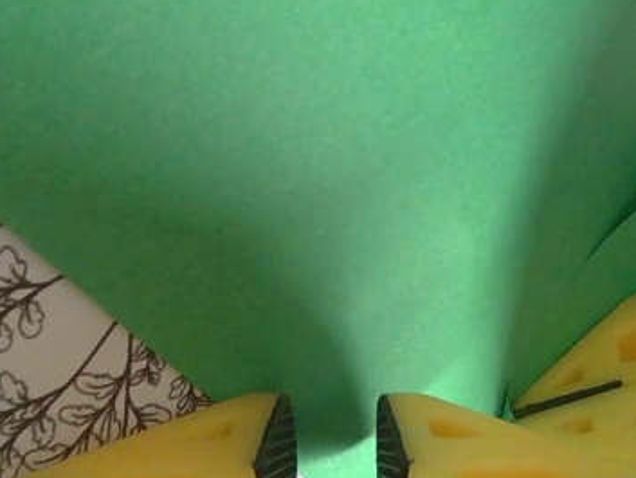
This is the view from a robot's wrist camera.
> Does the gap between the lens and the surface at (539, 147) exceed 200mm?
nope
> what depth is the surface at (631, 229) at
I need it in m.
about 0.131m
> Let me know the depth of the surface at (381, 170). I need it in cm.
about 9.3cm
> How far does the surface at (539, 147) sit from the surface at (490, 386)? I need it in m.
about 0.041m
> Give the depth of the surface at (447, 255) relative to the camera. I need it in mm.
about 104mm
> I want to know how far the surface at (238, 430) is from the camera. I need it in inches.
about 3.2in
